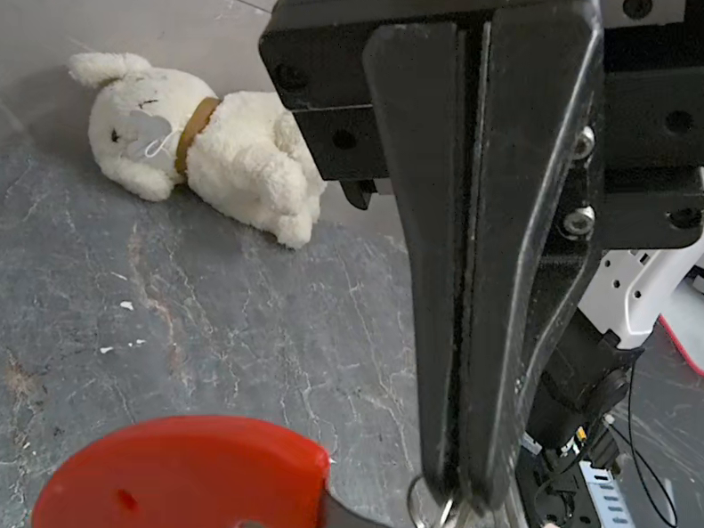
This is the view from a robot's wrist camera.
Identify whichever of the spot at pixel (215,326) and the spot at pixel (510,80) lies farther from the camera. Tell me briefly. Farther: the spot at pixel (215,326)
Any idea how far the spot at pixel (669,271) is from the spot at pixel (510,80) (inches)? Answer in a sentence. They're about 15.2 inches apart.
Tell me if the spot at pixel (643,151) is farther away than the spot at pixel (312,366). Return a boolean. false
Find the distance between the spot at pixel (198,51) and the camera. Measure in inches. Tell me briefly. Around 26.4 inches.
Quick one: depth of the spot at pixel (669,271) (inches)? Tell me briefly. Somewhere near 16.5 inches.
